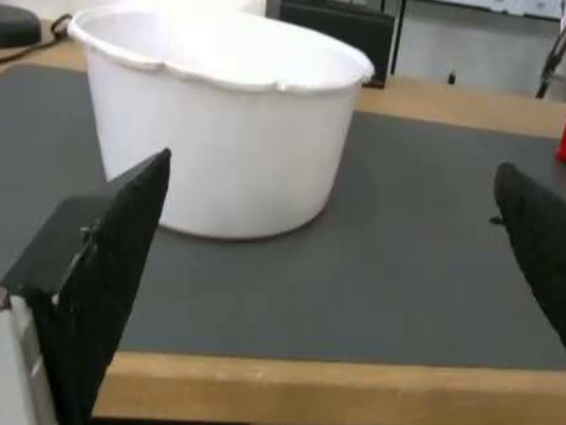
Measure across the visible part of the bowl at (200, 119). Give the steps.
Actual size ~ 18.3 cm
Edge pixels: (91, 96), (343, 150)
Apparent size = sqrt((343 - 91)**2 + (150 - 96)**2) = 258 px
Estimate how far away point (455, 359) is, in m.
0.250
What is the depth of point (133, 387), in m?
0.214
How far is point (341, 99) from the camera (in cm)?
30.1
